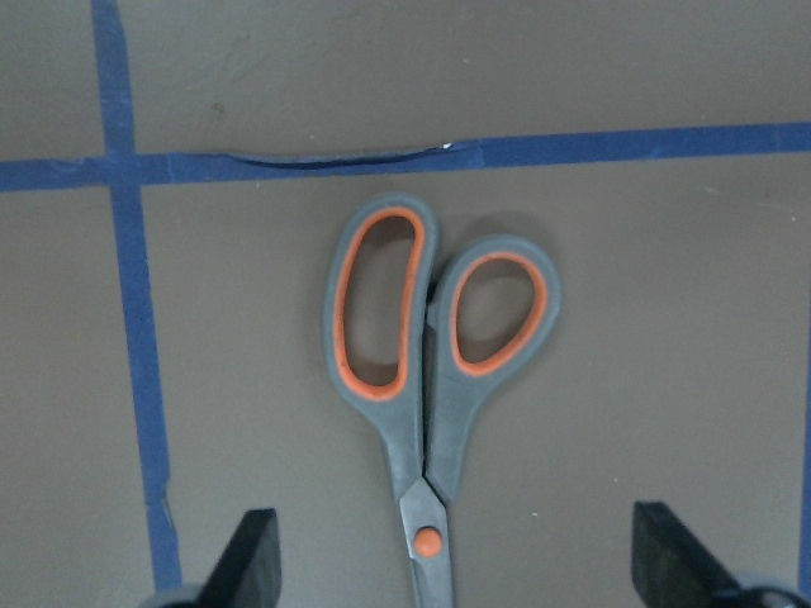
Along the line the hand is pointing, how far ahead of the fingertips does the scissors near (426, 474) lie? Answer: The scissors near (426, 474): 0.044 meters.
